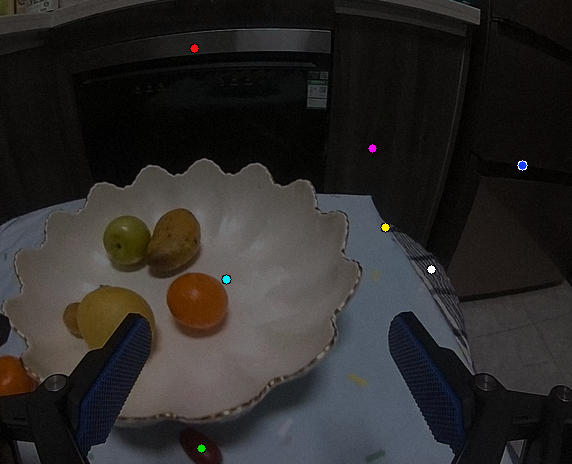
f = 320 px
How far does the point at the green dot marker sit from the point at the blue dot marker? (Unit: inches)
Estimated: 34.4 inches.

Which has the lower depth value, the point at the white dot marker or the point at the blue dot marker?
The point at the white dot marker is closer to the camera.

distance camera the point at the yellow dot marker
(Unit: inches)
Estimated at 14.1 inches.

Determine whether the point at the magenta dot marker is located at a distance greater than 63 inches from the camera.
Nope.

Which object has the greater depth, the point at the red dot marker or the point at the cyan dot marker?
the point at the red dot marker

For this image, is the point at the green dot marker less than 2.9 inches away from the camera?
Nope.

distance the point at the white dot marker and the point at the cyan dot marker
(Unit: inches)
Around 8.4 inches.

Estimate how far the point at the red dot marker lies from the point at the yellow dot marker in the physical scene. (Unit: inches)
They're about 20.4 inches apart.

